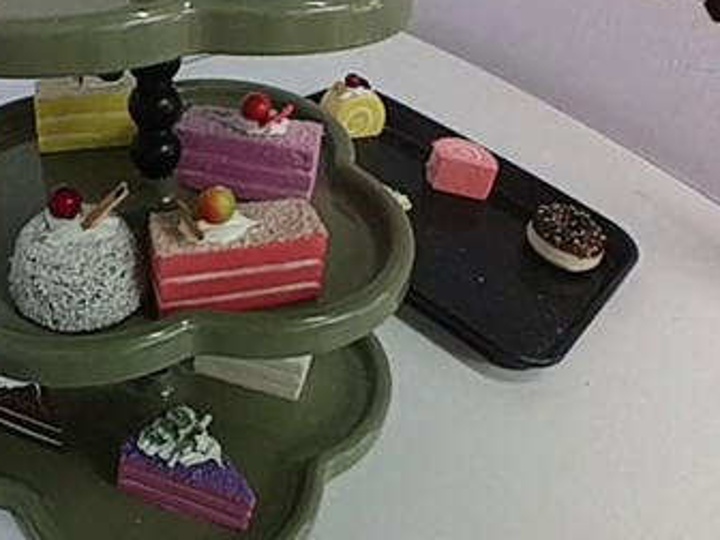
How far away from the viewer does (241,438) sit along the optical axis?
0.394m

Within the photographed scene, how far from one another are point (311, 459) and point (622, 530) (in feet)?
0.650

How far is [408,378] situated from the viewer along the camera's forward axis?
0.468 meters

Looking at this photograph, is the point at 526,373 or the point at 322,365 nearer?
the point at 322,365

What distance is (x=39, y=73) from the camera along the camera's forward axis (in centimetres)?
18.9

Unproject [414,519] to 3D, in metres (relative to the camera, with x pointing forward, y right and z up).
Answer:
(0.385, 0.033, -0.136)

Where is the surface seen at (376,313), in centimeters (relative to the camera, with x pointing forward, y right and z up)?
(28.6, 0.6, -1.7)

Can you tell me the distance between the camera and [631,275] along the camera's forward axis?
24.59 inches

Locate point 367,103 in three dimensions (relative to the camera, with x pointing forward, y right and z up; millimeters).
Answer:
(680, 9, 157)

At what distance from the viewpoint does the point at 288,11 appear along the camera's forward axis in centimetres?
20.7

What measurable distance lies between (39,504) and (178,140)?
19.1 centimetres

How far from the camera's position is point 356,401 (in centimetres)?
43.2

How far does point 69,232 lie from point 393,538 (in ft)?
0.770

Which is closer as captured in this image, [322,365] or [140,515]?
[140,515]

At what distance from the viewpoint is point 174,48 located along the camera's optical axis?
0.662 ft

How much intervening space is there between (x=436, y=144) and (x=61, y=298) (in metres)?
0.458

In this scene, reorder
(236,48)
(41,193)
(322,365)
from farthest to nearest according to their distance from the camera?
1. (322,365)
2. (41,193)
3. (236,48)

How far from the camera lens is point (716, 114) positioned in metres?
0.800

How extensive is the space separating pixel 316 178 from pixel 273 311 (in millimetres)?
99

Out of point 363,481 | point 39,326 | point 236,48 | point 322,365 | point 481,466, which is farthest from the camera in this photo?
point 322,365

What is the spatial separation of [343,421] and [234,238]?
18.7cm

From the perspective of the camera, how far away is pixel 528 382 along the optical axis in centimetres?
48.9

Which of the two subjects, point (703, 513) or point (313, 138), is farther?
point (703, 513)
